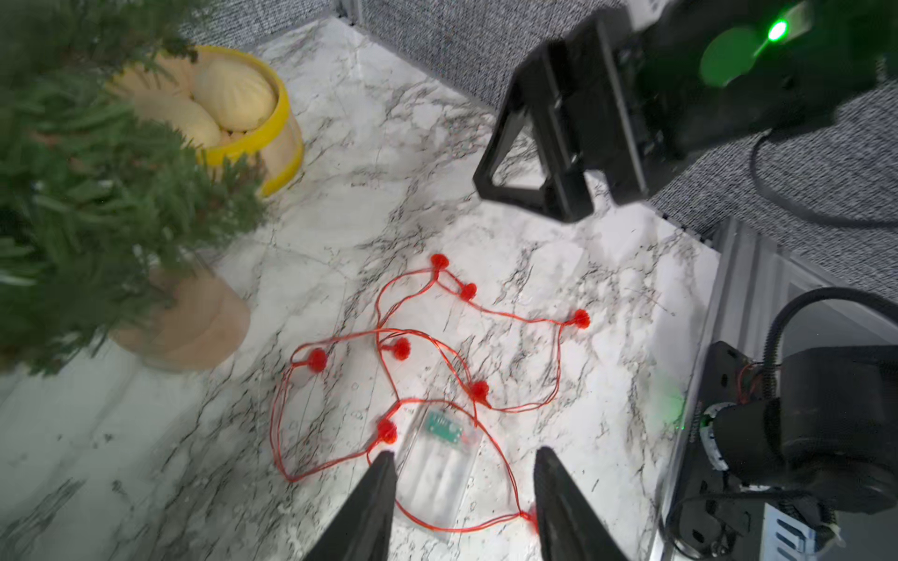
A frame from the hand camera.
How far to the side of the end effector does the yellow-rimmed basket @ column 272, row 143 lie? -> Left: 18.4 centimeters.
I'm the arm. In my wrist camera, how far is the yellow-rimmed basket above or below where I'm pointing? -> Up: 6.6 centimeters.
